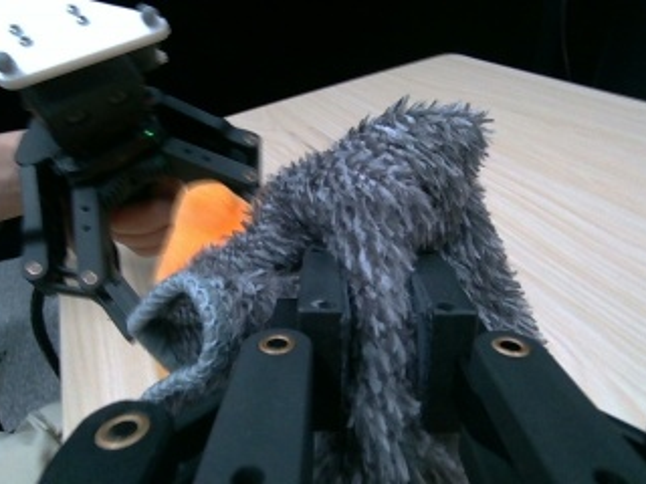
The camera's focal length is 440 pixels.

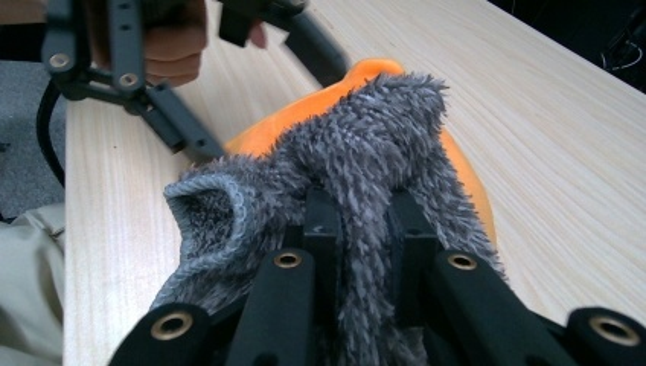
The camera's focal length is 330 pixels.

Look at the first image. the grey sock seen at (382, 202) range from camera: 8.7 cm
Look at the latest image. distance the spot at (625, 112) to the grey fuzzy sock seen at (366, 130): 43.4 cm
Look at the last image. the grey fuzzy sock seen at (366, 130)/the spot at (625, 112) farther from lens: The spot at (625, 112)
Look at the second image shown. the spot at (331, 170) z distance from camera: 8.4 cm
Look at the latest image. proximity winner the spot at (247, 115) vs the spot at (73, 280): The spot at (73, 280)
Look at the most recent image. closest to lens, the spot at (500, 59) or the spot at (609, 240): The spot at (609, 240)
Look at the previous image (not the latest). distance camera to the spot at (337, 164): 9.6 cm
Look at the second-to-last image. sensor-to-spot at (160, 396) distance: 8.9 cm
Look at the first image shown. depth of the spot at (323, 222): 9.1 cm
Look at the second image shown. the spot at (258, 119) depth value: 28.6 cm
